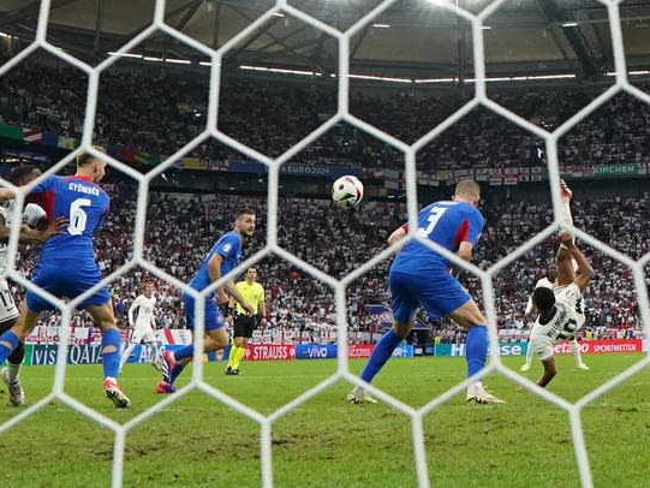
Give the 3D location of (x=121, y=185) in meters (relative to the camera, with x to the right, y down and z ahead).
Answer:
(-6.12, -1.76, 23.26)

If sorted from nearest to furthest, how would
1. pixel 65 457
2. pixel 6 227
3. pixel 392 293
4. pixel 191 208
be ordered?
pixel 65 457 → pixel 6 227 → pixel 392 293 → pixel 191 208

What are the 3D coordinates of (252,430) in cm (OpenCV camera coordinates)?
(-32, 84, 347)

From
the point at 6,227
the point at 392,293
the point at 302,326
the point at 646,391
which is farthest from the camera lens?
the point at 302,326

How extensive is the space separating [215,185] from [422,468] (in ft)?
86.2

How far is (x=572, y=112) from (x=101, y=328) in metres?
25.7

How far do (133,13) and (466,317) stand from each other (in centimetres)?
2297

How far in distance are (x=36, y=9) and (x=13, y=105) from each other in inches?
120

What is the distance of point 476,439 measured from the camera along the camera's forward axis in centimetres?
320

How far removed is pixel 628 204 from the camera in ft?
88.9

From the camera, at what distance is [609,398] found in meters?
5.27

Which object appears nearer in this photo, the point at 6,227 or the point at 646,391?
the point at 6,227

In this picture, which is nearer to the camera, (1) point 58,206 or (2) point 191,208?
(1) point 58,206

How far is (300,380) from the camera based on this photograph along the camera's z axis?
8.56 metres

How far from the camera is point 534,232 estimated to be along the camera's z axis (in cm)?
2329

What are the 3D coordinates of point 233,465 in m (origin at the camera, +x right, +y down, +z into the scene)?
(-0.31, 0.75, 2.62)

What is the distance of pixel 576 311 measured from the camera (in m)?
7.02

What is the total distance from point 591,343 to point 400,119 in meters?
13.0

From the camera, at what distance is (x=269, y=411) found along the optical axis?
4.77 m

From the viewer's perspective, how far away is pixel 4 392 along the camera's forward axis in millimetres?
5795

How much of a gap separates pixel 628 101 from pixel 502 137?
16.3 ft

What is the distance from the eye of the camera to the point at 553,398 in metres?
1.65

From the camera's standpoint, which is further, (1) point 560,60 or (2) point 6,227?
(1) point 560,60
